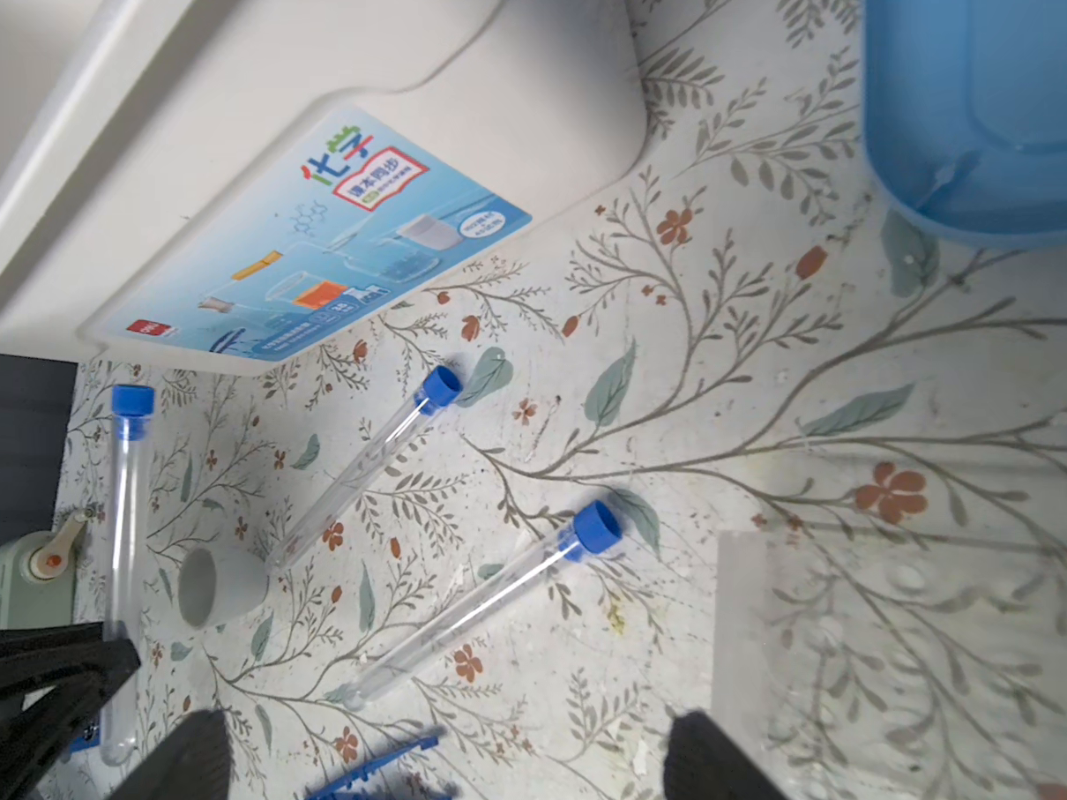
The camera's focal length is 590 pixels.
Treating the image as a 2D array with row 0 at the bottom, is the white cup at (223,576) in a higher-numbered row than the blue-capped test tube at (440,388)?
no
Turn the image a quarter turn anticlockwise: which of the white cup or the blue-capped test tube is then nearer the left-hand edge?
the blue-capped test tube
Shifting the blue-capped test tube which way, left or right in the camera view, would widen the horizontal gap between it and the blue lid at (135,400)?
right
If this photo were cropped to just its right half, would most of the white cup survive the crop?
no
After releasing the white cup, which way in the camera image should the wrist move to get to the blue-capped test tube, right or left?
right
